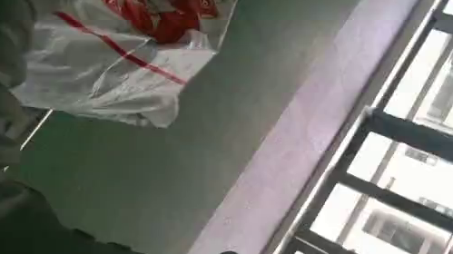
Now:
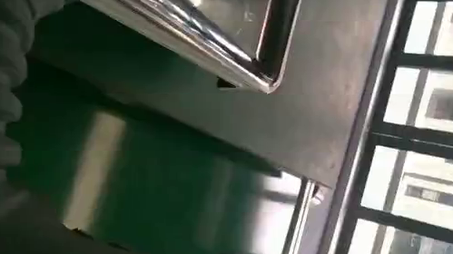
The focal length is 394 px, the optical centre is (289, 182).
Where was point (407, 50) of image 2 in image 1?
[350, 172]
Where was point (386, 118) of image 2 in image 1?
[313, 228]
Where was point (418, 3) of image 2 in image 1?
[371, 133]
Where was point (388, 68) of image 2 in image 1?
[328, 179]
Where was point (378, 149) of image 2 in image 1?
out of view
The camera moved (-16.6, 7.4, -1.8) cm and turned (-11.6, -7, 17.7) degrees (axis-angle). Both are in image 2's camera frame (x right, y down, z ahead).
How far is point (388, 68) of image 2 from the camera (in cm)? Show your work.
In image 1: (328, 179)
Lens distortion: small
With the camera's turn undone = (328, 179) rotated by (11.6, 7, -17.7) degrees = (363, 78)
Parallax in x = 363 - 388 = -25 px
Pixels from centre = 363 - 289 = 74 px
Depth = (focal length * move right - pixels from centre * move ahead) / parallax = (394 * (-16.6) - 74 * (-1.8)) / (-25) = (-6540.4 - (-133.2)) / (-25) = -6407.2 / (-25) = 256.3 cm
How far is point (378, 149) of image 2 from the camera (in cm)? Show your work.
In image 1: out of view, so can't triangulate
Estimated depth: about 254.4 cm
